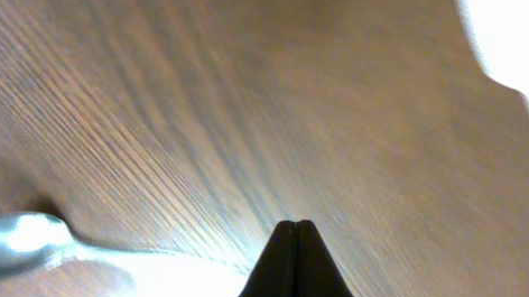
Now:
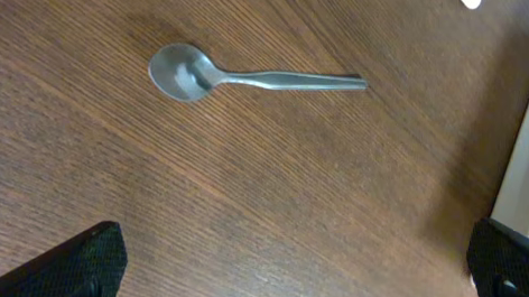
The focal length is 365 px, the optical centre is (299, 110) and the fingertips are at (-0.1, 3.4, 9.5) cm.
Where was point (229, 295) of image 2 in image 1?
out of view
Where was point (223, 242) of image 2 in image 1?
out of view
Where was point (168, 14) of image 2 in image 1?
[17, 152]
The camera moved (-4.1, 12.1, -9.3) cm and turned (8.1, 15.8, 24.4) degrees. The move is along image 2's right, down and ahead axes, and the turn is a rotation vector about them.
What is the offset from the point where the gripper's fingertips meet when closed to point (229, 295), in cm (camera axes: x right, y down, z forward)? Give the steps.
Same point in image 1: out of view, so can't triangulate
Depth ≈ 19.2 cm
Right of the camera = (x - centre x) · depth / focal length = (229 - 299) · 19.2 / 365 = -3.7 cm
Down from the camera = (y - centre y) · depth / focal length = (295 - 110) · 19.2 / 365 = 9.7 cm
From the fingertips = (right, down, depth) - fingertips = (-3.7, 9.7, 19.2) - (-0.1, 3.4, 9.5) = (-3.6, 6.3, 9.7) cm
Would the fingertips close on that exact spot? no
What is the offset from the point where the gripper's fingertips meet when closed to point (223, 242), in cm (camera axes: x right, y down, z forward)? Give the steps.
Same point in image 1: out of view, so can't triangulate
Depth ≈ 19.1 cm
Right of the camera = (x - centre x) · depth / focal length = (223 - 299) · 19.1 / 365 = -4.0 cm
Down from the camera = (y - centre y) · depth / focal length = (242 - 110) · 19.1 / 365 = 6.9 cm
From the fingertips = (right, down, depth) - fingertips = (-4.0, 6.9, 19.1) - (-0.1, 3.4, 9.5) = (-3.9, 3.5, 9.6) cm
Would the fingertips close on that exact spot? no
